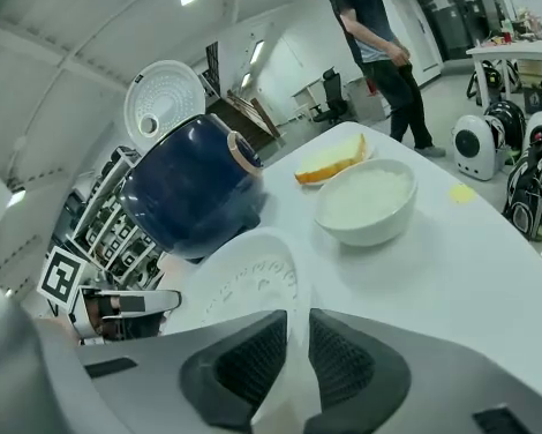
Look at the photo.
the spot at pixel column 378, row 237 depth estimate ... 11.5 cm
the spot at pixel column 381, row 289/the spot at pixel column 213, row 132 farther from lens ... the spot at pixel column 213, row 132
the spot at pixel column 320, row 85 to the spot at pixel column 371, row 88 depth separation ... 81.5 cm
